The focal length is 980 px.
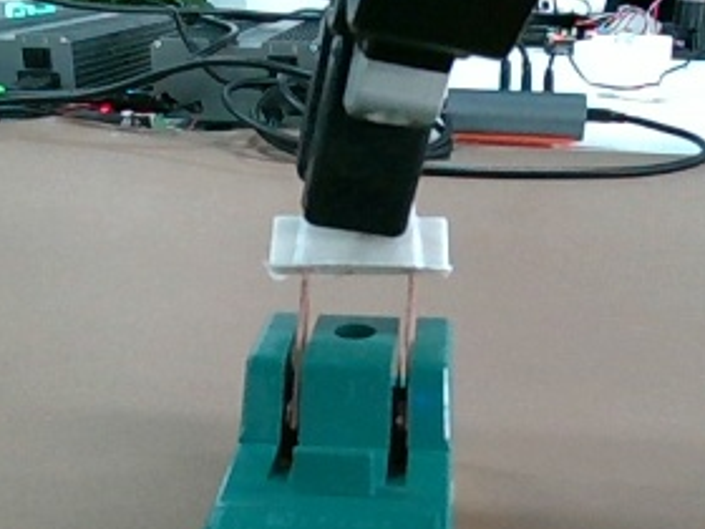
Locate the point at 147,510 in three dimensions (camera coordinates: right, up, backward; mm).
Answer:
(-49, -59, -230)

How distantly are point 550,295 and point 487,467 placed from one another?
13.6 cm

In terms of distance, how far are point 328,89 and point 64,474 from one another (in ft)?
0.406

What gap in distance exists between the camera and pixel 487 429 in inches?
10.57

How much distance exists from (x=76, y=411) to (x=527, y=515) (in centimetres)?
13.2

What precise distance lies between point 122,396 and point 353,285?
0.376 feet

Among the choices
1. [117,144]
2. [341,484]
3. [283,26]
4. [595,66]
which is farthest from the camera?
[595,66]

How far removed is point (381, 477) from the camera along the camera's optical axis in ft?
0.598

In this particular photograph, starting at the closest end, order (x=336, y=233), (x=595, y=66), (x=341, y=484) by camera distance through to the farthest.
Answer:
(x=341, y=484) → (x=336, y=233) → (x=595, y=66)

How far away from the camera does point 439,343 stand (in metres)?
0.206

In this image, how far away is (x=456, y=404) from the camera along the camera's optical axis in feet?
0.933

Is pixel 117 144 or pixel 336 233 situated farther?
pixel 117 144

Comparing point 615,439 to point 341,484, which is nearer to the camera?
point 341,484

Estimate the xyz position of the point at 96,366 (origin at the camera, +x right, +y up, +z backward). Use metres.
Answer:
(-0.080, -0.033, -0.309)

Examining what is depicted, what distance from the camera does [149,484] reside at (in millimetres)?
240

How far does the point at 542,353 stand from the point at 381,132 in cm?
15.3

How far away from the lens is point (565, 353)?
12.59 inches

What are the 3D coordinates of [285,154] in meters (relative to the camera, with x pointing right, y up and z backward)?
(-0.040, 0.064, -0.601)

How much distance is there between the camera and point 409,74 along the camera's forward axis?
17.7 cm

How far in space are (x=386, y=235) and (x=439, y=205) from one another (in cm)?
29.8

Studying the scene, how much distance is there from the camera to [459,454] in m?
0.256

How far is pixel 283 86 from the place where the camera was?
66.0 cm

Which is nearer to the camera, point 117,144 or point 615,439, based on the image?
point 615,439
